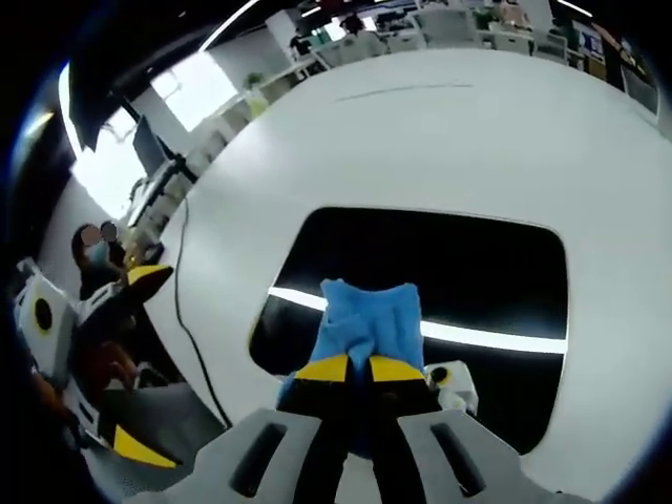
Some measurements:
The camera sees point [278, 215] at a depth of 25.4 centimetres.
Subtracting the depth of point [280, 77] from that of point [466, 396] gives -289.4 centimetres.
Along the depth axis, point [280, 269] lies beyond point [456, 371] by 10.6 centimetres.
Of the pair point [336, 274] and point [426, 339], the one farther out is point [336, 274].
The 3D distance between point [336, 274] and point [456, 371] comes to 11.2 centimetres.
